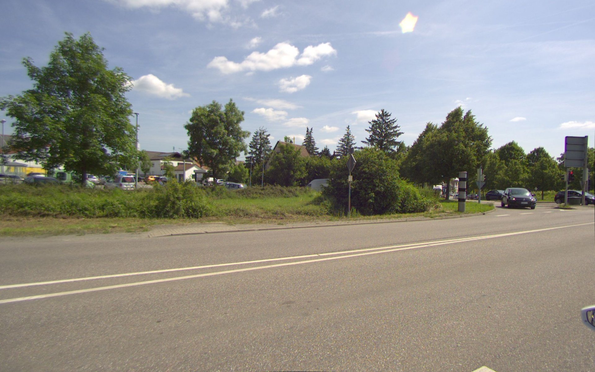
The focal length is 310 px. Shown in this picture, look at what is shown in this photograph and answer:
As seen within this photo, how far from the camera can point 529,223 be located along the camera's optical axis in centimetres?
1265

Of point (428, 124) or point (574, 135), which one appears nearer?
point (574, 135)

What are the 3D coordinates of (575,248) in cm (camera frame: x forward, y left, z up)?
(778, -703, -147)

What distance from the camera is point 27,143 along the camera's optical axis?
16427 mm

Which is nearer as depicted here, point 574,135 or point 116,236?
point 116,236

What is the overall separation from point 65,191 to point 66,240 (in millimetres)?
10455

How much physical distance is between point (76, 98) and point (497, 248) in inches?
829

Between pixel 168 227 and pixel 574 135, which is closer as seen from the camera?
pixel 168 227

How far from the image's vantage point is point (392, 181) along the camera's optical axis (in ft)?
65.2

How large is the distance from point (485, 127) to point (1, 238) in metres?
38.0

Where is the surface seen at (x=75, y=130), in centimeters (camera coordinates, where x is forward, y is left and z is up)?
(1791, 1316, 328)

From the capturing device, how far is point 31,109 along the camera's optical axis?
17653mm

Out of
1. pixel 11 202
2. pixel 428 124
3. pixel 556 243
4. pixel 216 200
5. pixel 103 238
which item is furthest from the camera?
pixel 428 124

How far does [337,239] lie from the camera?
334 inches

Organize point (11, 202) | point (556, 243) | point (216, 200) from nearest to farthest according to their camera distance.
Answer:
point (556, 243) < point (11, 202) < point (216, 200)

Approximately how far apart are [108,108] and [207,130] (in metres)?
6.84

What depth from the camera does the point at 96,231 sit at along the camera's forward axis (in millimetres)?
8820

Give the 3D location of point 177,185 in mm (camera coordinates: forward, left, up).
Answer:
(13945, 5592, 102)

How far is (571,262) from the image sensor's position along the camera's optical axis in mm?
6303

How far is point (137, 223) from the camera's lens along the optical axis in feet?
34.4

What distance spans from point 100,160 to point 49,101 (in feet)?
12.0

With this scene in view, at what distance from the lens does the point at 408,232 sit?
10.0 metres

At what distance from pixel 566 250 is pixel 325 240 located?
5898mm
